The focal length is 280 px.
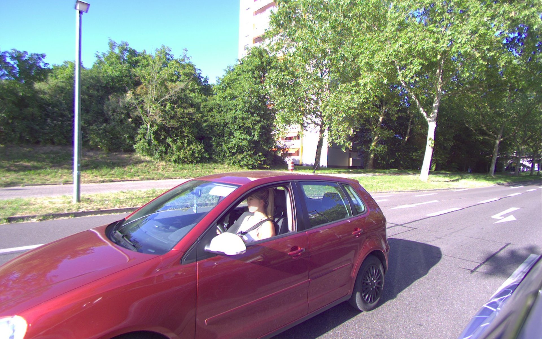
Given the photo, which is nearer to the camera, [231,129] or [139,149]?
[139,149]

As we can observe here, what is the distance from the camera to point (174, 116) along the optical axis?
20.4 metres

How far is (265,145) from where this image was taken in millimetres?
23682

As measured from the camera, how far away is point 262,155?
2301cm

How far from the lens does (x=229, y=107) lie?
23271 millimetres

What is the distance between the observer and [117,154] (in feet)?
61.0

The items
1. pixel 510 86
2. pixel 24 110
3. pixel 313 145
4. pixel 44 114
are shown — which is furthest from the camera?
pixel 313 145

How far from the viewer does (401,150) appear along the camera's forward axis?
38.9 metres

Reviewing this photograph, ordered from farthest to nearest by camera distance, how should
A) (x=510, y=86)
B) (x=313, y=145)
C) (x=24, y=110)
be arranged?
1. (x=313, y=145)
2. (x=510, y=86)
3. (x=24, y=110)

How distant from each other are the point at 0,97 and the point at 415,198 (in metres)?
25.2

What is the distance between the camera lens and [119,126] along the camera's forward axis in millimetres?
19270

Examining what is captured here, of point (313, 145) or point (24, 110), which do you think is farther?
point (313, 145)

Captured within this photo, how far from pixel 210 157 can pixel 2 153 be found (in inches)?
477

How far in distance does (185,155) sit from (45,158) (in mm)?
7994

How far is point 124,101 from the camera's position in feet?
65.6

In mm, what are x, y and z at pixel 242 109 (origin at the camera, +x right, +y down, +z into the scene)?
(-2066, -4475, 22975)

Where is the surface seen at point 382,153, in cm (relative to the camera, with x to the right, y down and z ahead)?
(1551, -165, 3775)

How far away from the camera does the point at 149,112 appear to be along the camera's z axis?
19272 mm

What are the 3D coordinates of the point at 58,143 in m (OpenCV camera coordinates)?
(-13.43, -1.42, 17.98)

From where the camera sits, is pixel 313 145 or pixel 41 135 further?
pixel 313 145

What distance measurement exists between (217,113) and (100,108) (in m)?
8.31

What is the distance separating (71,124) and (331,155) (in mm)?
35893

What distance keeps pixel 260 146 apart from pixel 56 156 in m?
13.8
